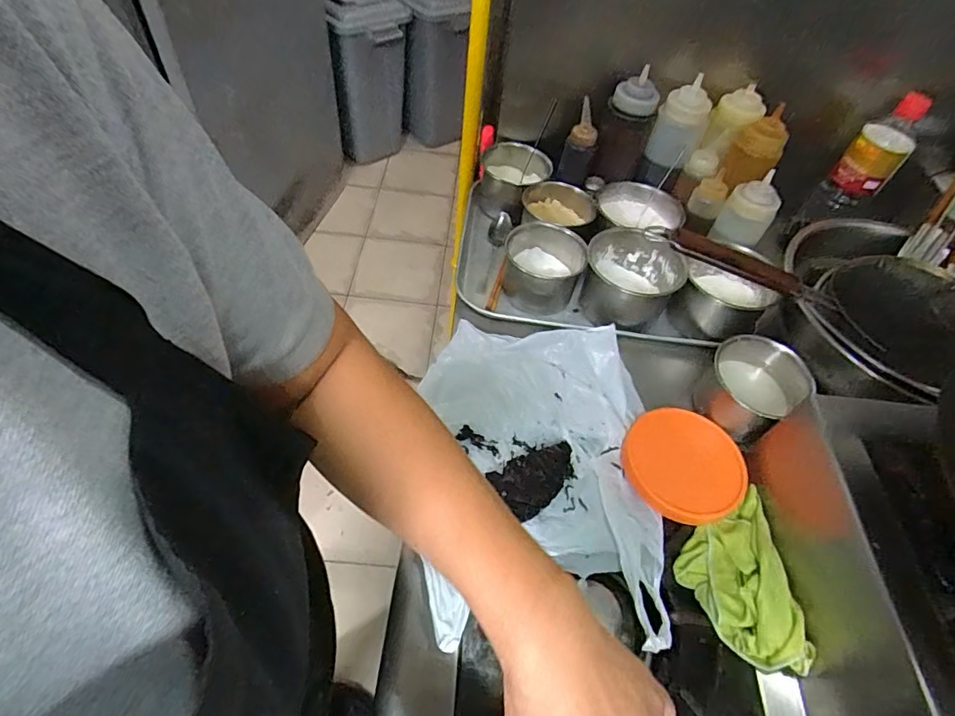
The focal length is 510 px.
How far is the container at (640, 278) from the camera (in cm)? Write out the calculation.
Endpoints: (584, 278), (687, 278)
Physical size ≈ 15.1 cm
Size in the image = 687 − 584 = 103 px
Distance = focal length × physical size ÷ size in the image = 510 × 15.1 ÷ 103 = 74.8 cm
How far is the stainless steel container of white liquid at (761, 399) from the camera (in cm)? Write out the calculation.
Endpoints: (787, 346), (720, 427)
Physical size ≈ 13.3 cm
Size in the image = √((787 − 720)² + (427 − 346)²) = 105 px
Distance = focal length × physical size ÷ size in the image = 510 × 13.3 ÷ 105 = 64.6 cm
